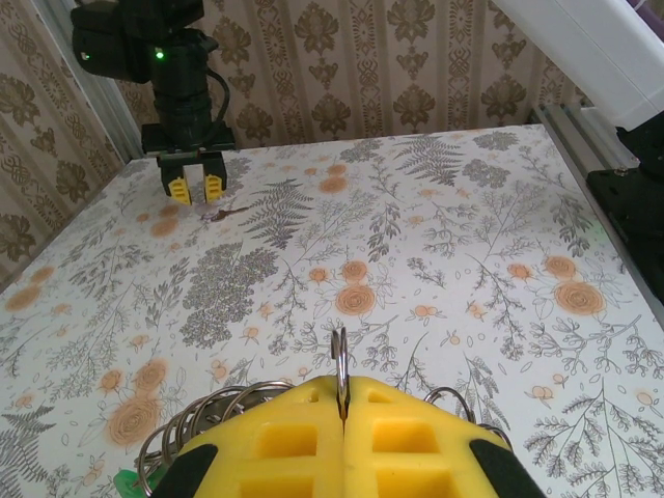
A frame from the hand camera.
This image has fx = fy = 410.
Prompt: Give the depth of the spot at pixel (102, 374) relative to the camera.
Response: 38 cm

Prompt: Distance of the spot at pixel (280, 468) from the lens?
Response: 6 cm

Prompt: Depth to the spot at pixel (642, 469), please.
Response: 25 cm

